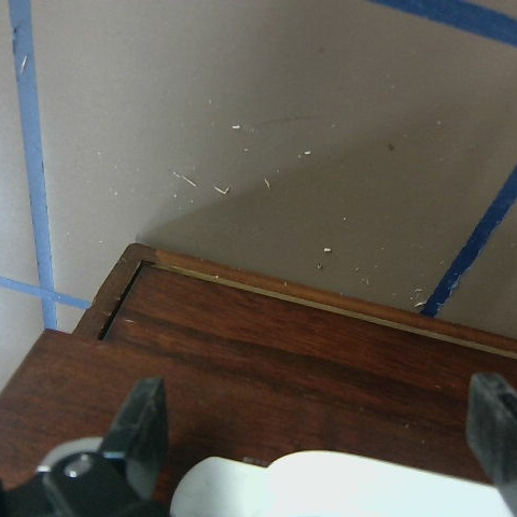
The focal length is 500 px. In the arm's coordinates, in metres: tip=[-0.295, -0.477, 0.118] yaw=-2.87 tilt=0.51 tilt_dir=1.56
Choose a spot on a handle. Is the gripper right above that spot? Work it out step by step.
Handle: at (336, 485)
Going straight down, the gripper lands at: (342, 179)
Error right in the picture ≈ 0.009 m
Error up in the picture ≈ -0.058 m
Picture right, in the arm's axes = (cos(yaw), sin(yaw)) = (cos(-2.87), sin(-2.87)) = (-0.963, -0.268)
Picture up, in the arm's axes = (-sin(yaw), cos(yaw)) = (0.268, -0.963)
Move = error right × picture right + error up × picture up = 0.009 × (-0.963, -0.268) + (-0.058) × (0.268, -0.963) = (-0.024, 0.053) m
Target = tip + move = (-0.295, -0.477) + (-0.024, 0.053) = (-0.319, -0.424) m
Length of the move = √((-0.024)² + 0.053²) = 0.058 m
Lined up (within 0.02 m)? 0.058 ≥ 0.02, so no
